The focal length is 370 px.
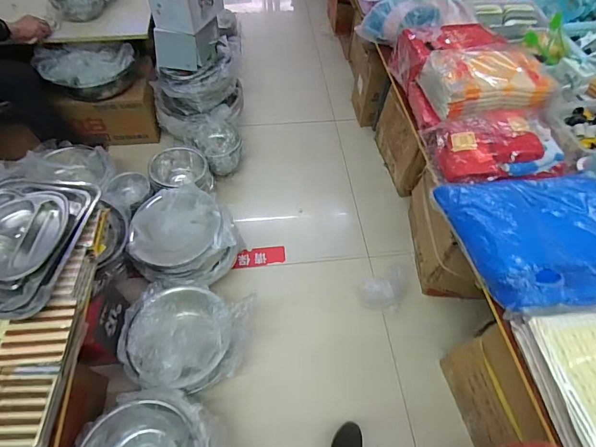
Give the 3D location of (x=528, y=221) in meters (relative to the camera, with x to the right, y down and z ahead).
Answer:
(0.540, -0.004, 0.869)

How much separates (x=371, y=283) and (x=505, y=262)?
1.765 feet

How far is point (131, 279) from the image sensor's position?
1382 mm

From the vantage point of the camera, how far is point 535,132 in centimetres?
100.2

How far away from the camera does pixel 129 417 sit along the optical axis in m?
0.981

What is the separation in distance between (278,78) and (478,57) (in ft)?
3.916

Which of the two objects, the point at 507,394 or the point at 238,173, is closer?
the point at 507,394

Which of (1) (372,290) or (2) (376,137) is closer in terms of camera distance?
(1) (372,290)

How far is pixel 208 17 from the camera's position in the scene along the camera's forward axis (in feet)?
4.829

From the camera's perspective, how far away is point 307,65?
219.0 cm

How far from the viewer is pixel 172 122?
5.620ft

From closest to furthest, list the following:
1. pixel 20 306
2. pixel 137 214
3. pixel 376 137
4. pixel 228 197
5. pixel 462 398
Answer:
pixel 20 306 → pixel 462 398 → pixel 137 214 → pixel 228 197 → pixel 376 137

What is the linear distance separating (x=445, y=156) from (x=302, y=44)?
1666 mm

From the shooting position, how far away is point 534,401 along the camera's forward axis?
74.5cm

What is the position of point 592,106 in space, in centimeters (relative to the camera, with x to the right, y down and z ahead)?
(90.5, -36.1, 114.1)

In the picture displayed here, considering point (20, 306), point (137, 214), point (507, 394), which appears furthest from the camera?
point (137, 214)

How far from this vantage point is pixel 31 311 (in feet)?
2.396

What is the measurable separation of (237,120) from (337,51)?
0.933 m

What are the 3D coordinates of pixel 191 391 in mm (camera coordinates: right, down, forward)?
(-300, 475, 1047)

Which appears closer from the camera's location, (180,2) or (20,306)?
(20,306)

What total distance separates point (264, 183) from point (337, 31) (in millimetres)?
1278

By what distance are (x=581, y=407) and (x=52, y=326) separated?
1.031 meters

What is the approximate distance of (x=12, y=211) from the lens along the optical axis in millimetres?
854
